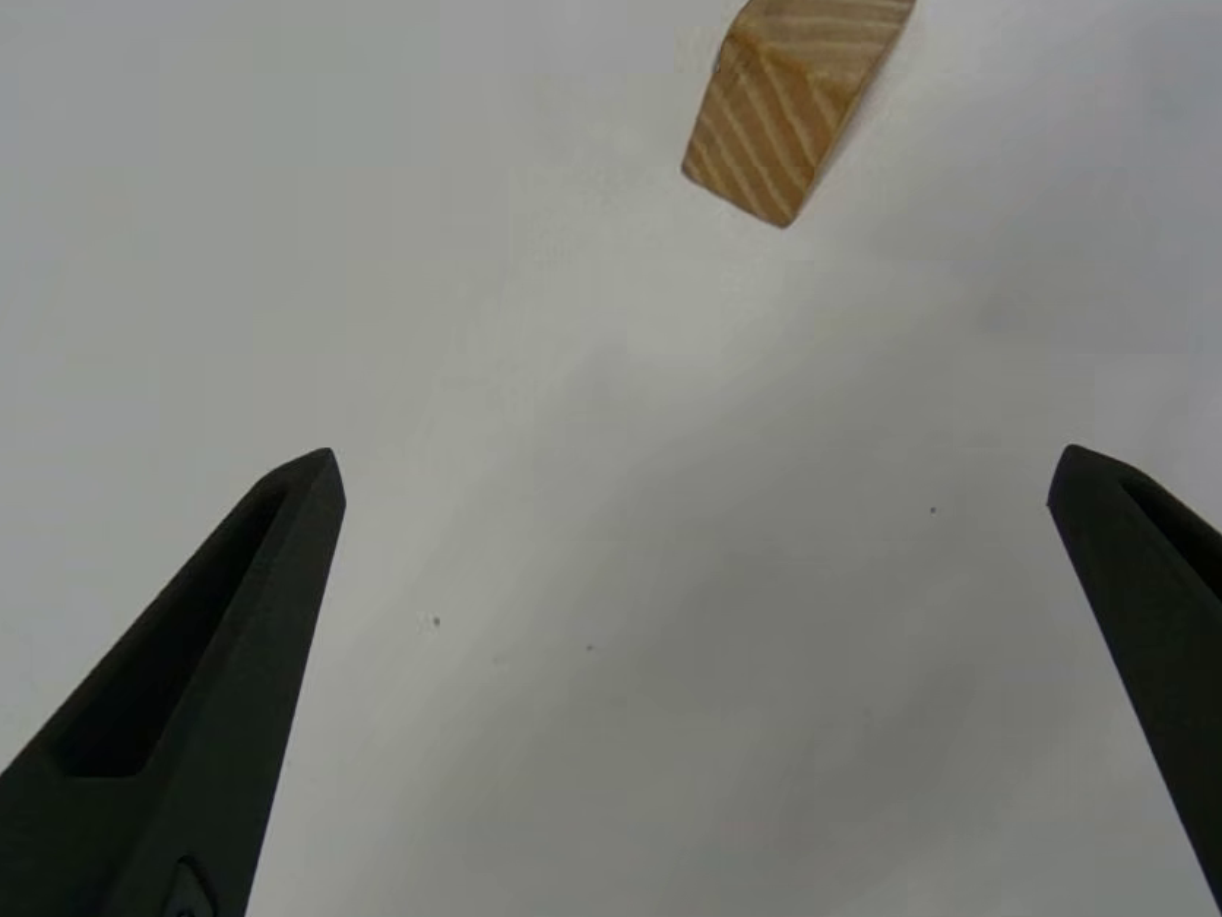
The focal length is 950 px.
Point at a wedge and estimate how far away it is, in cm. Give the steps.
Location: (795, 98)
Edge pixels: (724, 41), (856, 114)
Apparent size = sqrt((856 - 724)^2 + (114 - 41)^2) = 151 px
True size: about 2.6 cm
Depth = focal length * true size / apparent size = 950 * 2.6 / 151 = 16.4 cm
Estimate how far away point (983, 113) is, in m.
0.18
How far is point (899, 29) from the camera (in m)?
0.18
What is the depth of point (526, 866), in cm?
24.5
